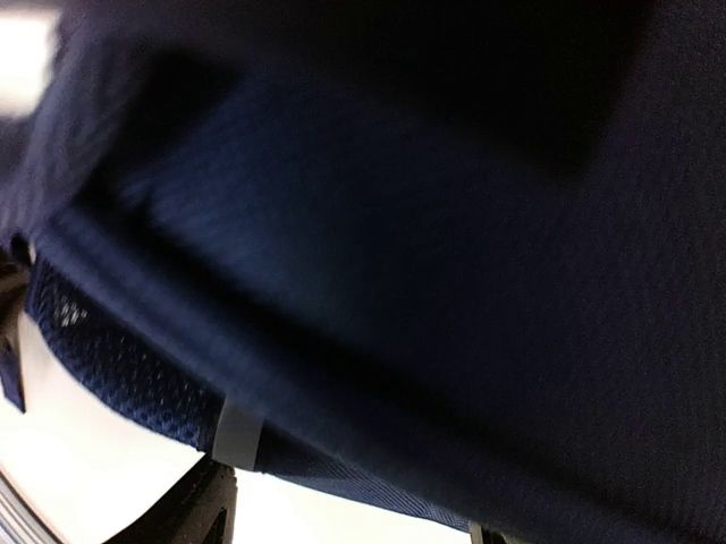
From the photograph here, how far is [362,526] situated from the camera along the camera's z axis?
0.481 feet

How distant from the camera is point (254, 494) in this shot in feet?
0.51

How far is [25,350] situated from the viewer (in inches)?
7.00

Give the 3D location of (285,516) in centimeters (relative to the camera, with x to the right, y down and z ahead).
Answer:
(-3.2, 11.1, 15.3)

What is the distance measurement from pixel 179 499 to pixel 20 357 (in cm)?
21.2

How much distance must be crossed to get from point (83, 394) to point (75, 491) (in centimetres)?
9.0

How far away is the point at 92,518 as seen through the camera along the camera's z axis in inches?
7.35

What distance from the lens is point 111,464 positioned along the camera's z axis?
172mm

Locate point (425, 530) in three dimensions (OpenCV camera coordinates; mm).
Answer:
(31, 111, 142)

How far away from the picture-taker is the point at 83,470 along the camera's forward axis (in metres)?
0.18

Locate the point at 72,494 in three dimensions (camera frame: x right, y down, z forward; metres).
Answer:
(-0.193, 0.151, 0.188)

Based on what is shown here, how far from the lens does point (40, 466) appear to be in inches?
7.57

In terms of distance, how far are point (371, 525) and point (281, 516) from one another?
0.04 meters

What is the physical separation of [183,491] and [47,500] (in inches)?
10.75

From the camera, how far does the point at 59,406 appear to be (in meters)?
0.18

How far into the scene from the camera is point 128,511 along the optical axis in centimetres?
17.6
